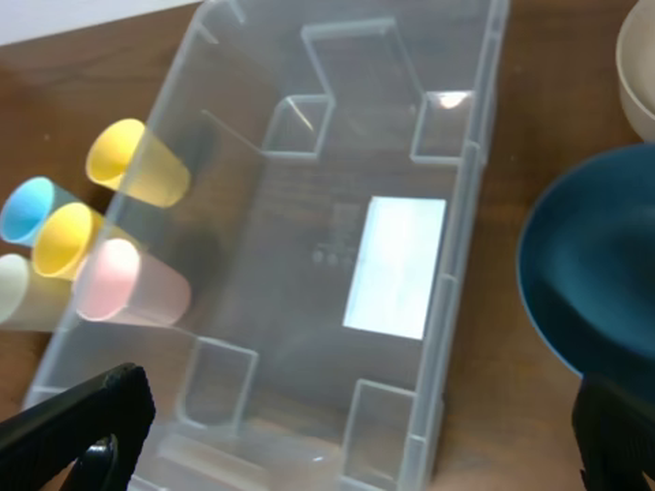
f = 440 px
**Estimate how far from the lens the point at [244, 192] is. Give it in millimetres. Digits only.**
463

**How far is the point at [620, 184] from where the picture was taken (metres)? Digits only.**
0.293

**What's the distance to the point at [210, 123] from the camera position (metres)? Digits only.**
0.413

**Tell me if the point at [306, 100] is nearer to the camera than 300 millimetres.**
no

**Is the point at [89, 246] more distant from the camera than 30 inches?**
no

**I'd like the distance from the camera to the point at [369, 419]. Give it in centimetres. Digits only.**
34.5

